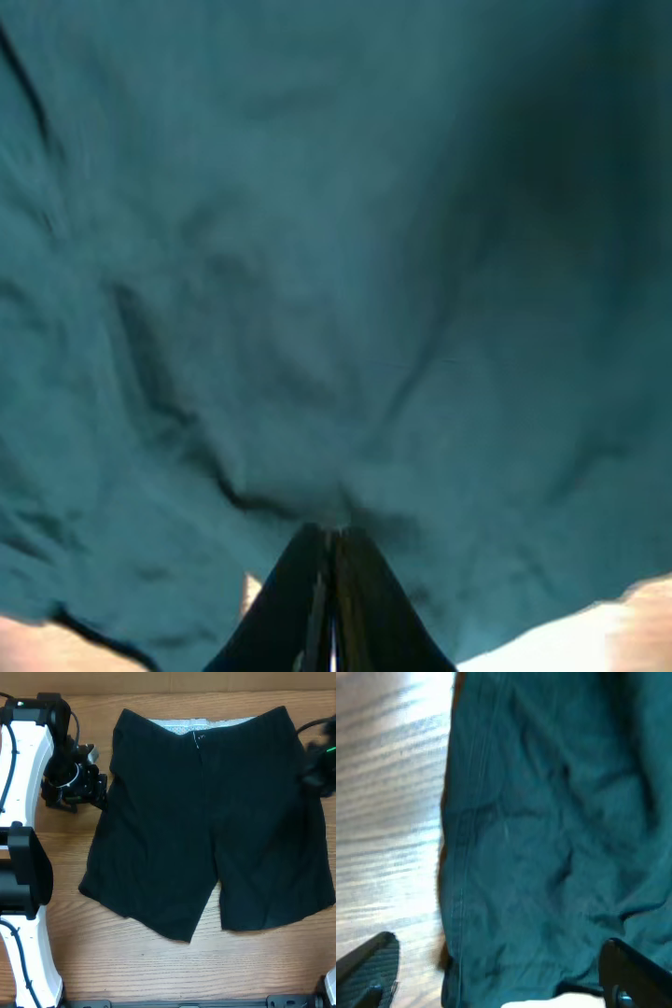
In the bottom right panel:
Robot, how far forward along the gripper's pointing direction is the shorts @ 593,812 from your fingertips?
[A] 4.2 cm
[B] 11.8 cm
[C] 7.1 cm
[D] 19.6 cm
[B]
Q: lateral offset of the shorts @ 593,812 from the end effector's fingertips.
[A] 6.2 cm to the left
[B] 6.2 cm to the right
[B]
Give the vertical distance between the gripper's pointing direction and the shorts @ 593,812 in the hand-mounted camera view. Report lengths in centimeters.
0.1 cm up
